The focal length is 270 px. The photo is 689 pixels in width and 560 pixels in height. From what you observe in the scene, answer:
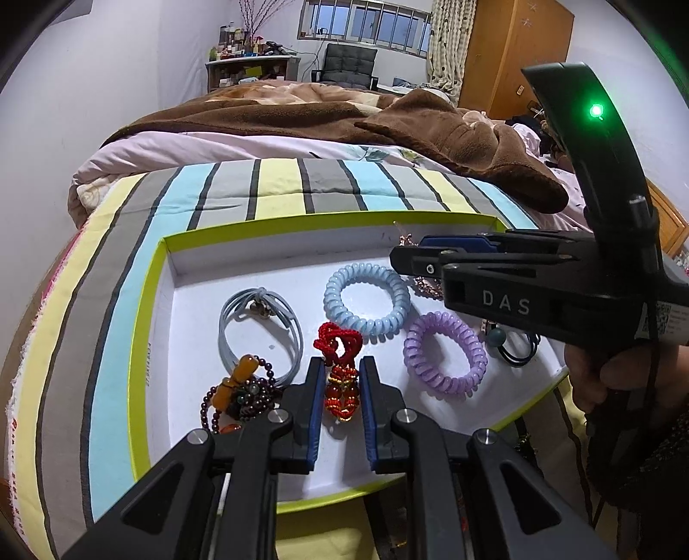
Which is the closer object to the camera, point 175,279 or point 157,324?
point 157,324

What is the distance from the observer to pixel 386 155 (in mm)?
438

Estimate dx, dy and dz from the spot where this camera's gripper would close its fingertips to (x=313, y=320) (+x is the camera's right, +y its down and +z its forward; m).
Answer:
(-0.015, -0.021, 0.020)

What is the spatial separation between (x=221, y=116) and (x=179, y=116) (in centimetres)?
11.6

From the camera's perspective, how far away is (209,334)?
0.136 m

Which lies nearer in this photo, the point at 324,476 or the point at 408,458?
the point at 408,458

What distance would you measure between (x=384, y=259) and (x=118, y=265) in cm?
21.3

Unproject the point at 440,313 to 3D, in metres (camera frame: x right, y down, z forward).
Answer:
(0.063, 0.010, 0.158)

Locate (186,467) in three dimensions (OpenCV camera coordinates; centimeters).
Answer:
(-4.1, 4.6, 5.1)

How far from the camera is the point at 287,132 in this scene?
49.6cm

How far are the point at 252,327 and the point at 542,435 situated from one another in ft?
0.649

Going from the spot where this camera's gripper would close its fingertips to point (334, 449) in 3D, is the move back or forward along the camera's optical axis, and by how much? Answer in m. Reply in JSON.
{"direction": "back", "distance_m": 0.023}

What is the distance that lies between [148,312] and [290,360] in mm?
81

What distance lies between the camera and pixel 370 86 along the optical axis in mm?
1697

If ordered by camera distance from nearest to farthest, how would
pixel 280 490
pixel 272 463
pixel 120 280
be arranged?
pixel 272 463, pixel 280 490, pixel 120 280

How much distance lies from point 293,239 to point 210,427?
0.124m

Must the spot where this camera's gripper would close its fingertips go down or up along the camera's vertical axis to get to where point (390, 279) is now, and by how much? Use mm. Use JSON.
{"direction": "up", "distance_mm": 46}

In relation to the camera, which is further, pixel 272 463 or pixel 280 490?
pixel 280 490

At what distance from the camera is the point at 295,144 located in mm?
414

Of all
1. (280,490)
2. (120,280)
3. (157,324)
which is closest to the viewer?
(280,490)

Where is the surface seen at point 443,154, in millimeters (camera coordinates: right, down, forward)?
(234, -323, 504)

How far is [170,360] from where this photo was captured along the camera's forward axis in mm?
122

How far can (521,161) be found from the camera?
0.400 m

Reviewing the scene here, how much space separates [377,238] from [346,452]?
0.474 ft

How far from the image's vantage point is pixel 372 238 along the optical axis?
0.623 feet

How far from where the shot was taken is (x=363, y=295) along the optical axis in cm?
16.7

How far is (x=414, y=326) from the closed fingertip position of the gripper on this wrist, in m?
0.051
